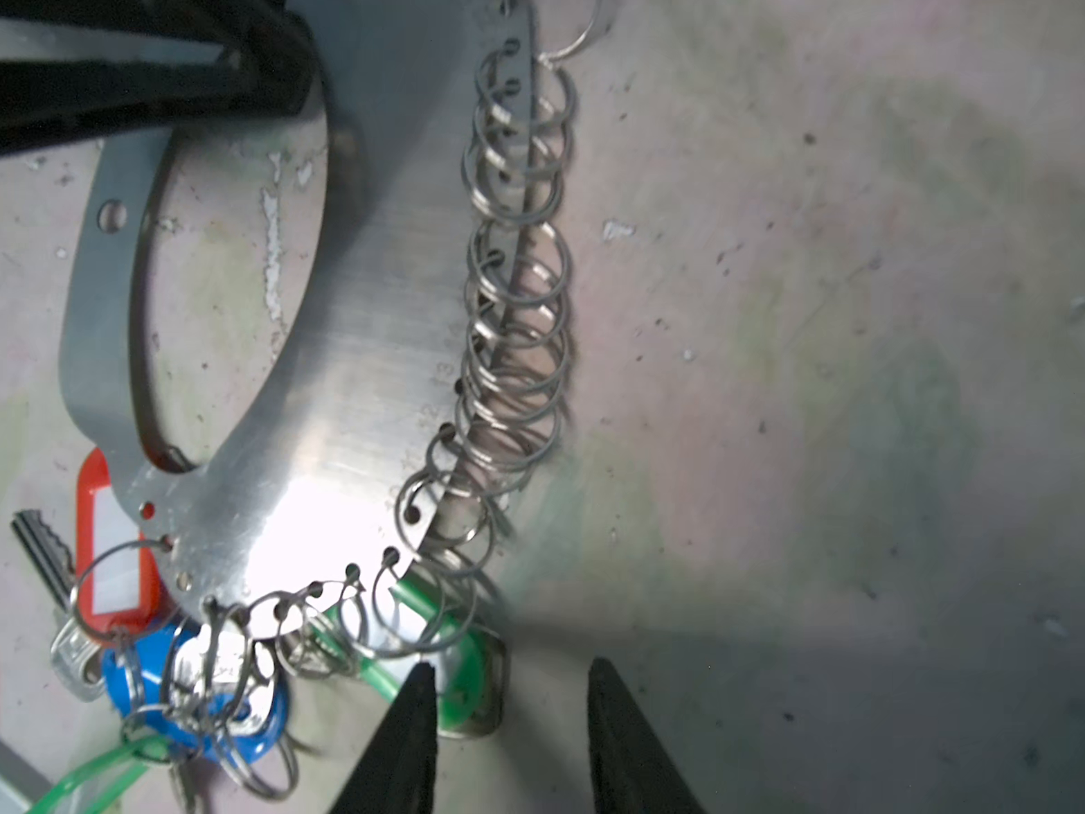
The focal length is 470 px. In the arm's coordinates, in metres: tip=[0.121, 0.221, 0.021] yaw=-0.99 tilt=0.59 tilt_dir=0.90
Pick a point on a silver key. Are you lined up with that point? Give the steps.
Silver key: pixel (76, 653)
Going straight down, the gripper lands at: (511, 662)
Gap right in the picture ≈ -0.117 m
Gap up in the picture ≈ -0.005 m
Picture right, in the arm's axes = (cos(yaw), sin(yaw)) = (cos(-0.99), sin(-0.99)) = (0.549, -0.836)
Picture up, in the arm's axes = (-sin(yaw), cos(yaw)) = (0.836, 0.549)
Move = gap right × picture right + gap up × picture up = -0.117 × (0.549, -0.836) + (-0.005) × (0.836, 0.549) = (-0.068, 0.095) m
New position = tip + move = (0.121, 0.221) + (-0.068, 0.095) = (0.053, 0.316) m
Length of the move = √((-0.068)² + 0.095²) = 0.117 m
Lined up (within 0.02 m)? 0.117 ≥ 0.02, so no
